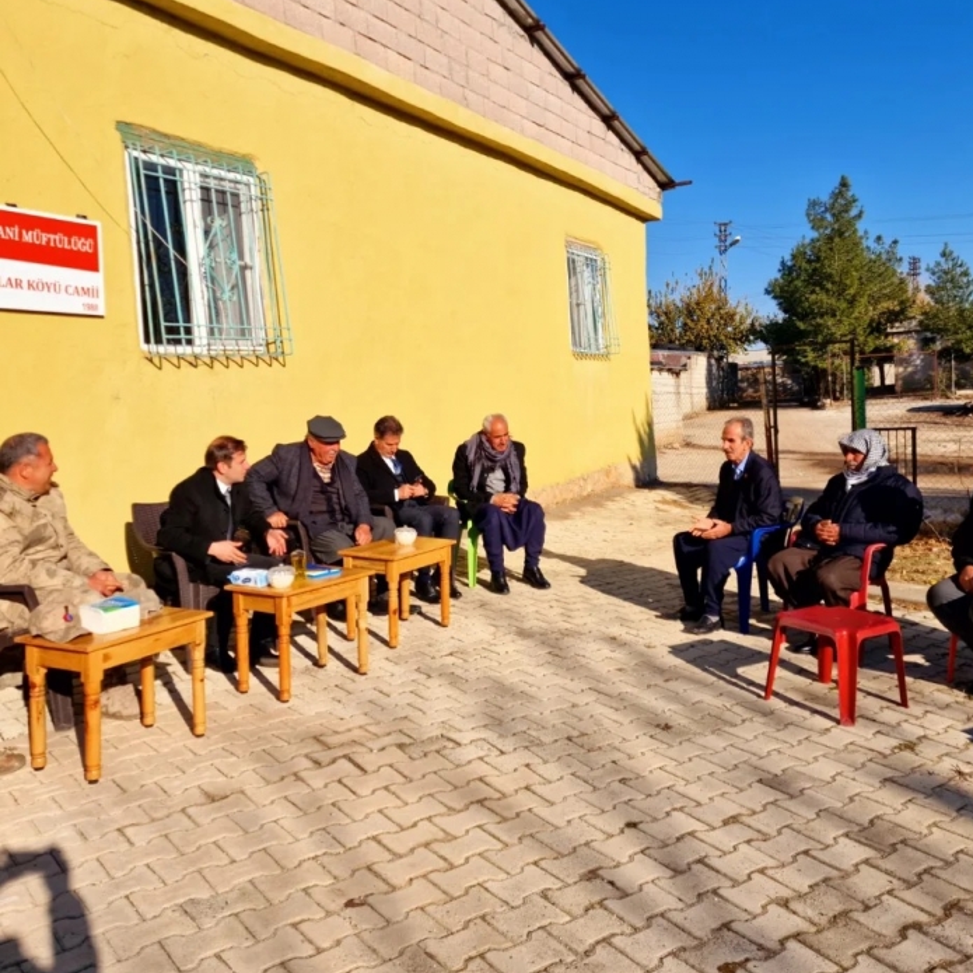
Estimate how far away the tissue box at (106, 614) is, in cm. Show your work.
Edges: (79, 620), (140, 607)
Physical size ≈ 25.1 cm
Size in the image = √((140 - 79)² + (620 - 607)²) = 62 px
Focal length ≈ 940 px
Depth = focal length · physical size / size in the image = 940 · 25.1 / 62 = 380.5 cm
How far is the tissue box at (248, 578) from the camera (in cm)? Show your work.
Edges: (227, 577), (268, 580)
Physical size ≈ 20.2 cm
Size in the image = √((268 - 227)² + (580 - 577)²) = 41 px
Depth = focal length · physical size / size in the image = 940 · 20.2 / 41 = 463.1 cm
